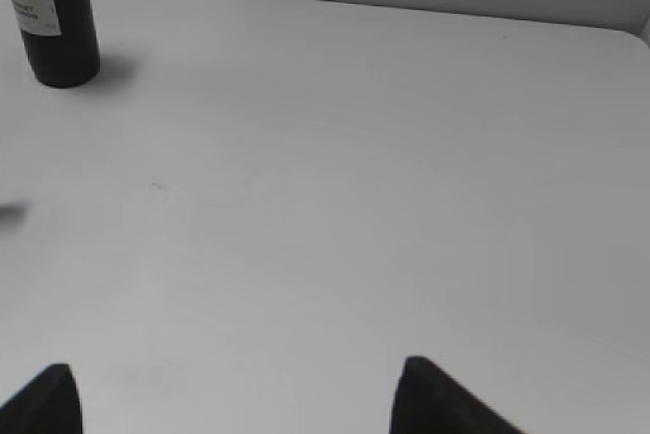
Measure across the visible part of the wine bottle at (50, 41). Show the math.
True size: about 5.6 cm
Endpoints: (25, 46), (95, 34)
Size in pixels = sqrt((95 - 25)^2 + (46 - 34)^2) = 71 px
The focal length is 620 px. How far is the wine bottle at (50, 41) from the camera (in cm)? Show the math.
Depth = focal length * true size / size in pixels = 620 * 5.6 / 71 = 48.9 cm
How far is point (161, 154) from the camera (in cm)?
47.2
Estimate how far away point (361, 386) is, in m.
0.351
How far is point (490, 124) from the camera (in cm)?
49.9
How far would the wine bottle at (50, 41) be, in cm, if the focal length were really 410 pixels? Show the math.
Depth = focal length * true size / size in pixels = 410 * 5.6 / 71 = 32.3 cm
